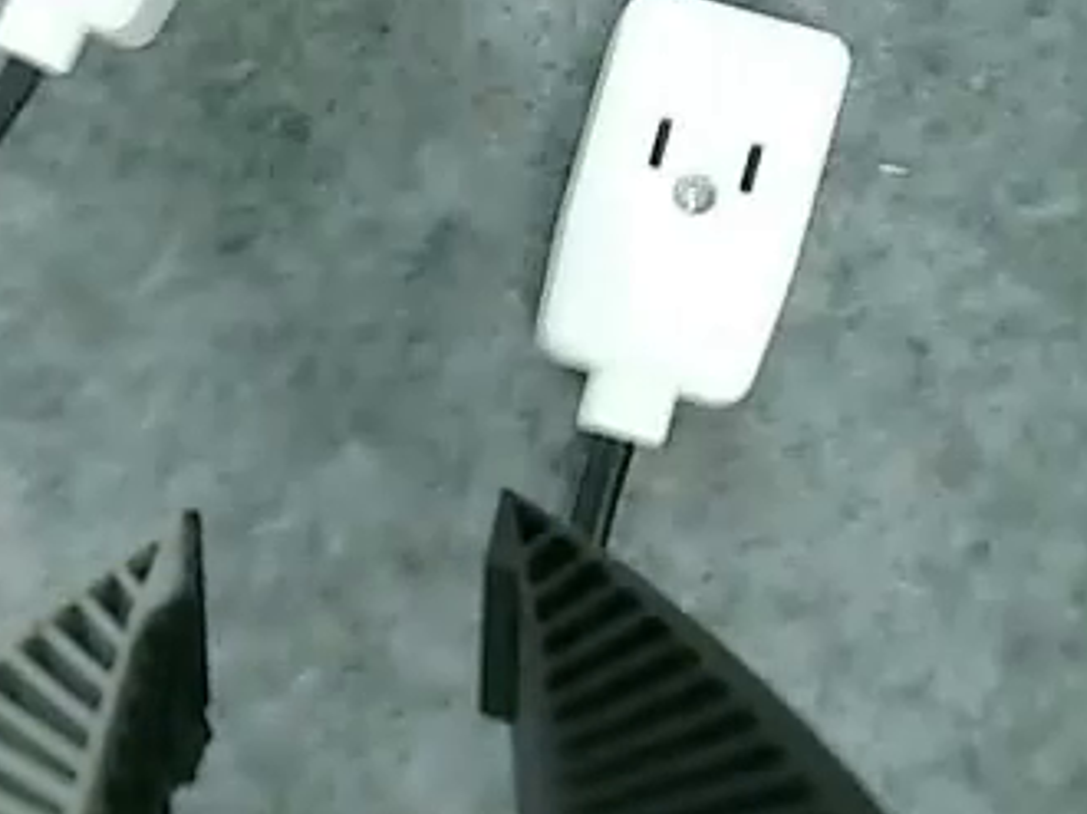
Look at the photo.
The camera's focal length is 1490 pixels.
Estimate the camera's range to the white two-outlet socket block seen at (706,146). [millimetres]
About 191 mm.
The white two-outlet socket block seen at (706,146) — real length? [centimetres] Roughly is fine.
About 6 cm.
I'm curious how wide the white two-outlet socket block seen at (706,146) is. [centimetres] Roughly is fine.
About 3 cm.
